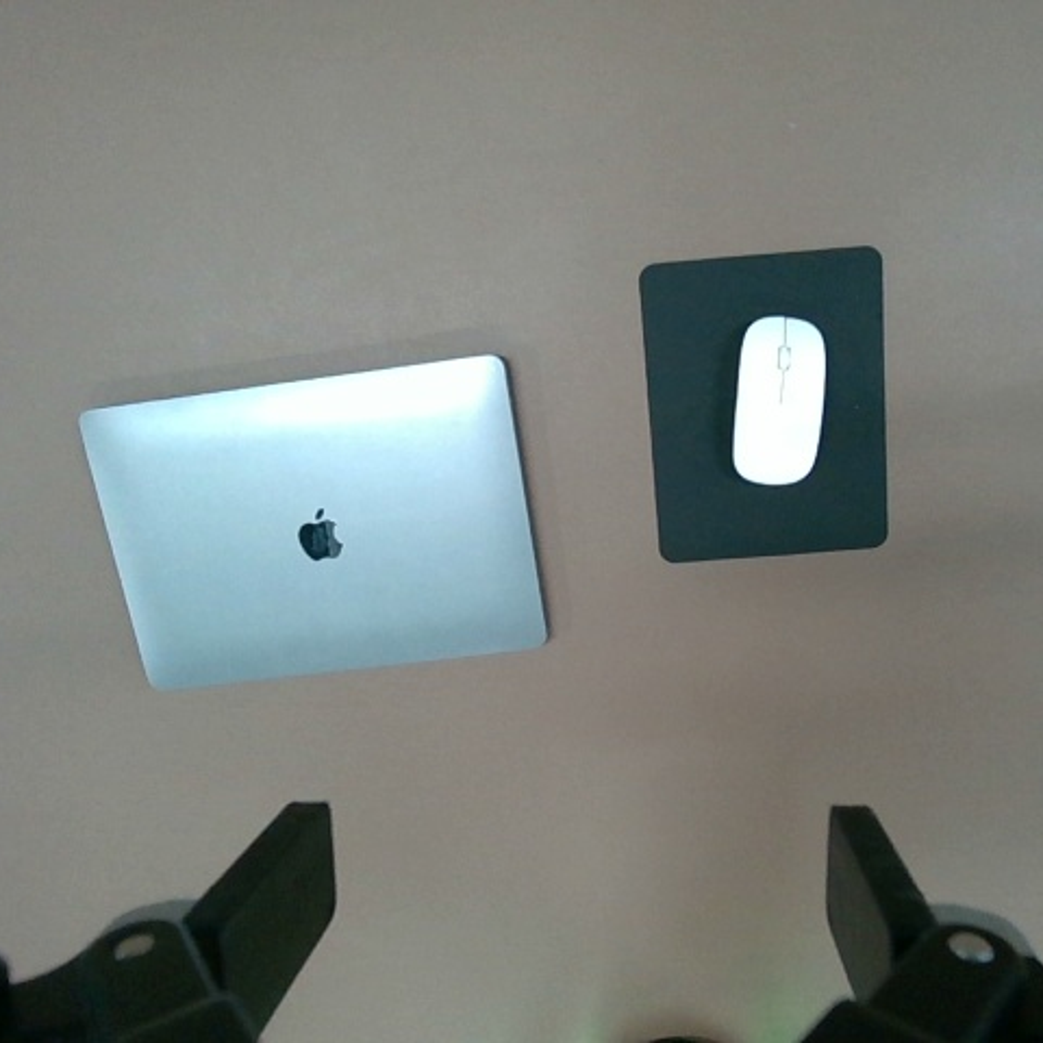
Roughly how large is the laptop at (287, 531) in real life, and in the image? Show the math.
True size ≈ 30.7 cm
Edges: (113, 555), (525, 499)
Size in pixels = sqrt((525 - 113)^2 + (555 - 499)^2) = 416 px
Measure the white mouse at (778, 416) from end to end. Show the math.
True size ≈ 11.1 cm
Edges: (773, 486), (786, 319)
Size in pixels = sqrt((786 - 773)^2 + (486 - 319)^2) = 168 px
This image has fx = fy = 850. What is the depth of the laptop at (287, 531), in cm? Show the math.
Depth = focal length * true size / size in pixels = 850 * 30.7 / 416 = 62.7 cm
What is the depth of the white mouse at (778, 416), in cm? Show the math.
Depth = focal length * true size / size in pixels = 850 * 11.1 / 168 = 56.2 cm
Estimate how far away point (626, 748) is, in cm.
64.7
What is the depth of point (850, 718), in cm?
63.9
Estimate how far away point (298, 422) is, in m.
0.588
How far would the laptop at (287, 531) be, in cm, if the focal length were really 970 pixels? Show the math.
Depth = focal length * true size / size in pixels = 970 * 30.7 / 416 = 71.6 cm
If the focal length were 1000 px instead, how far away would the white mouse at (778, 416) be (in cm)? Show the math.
Depth = focal length * true size / size in pixels = 1000 * 11.1 / 168 = 66.1 cm
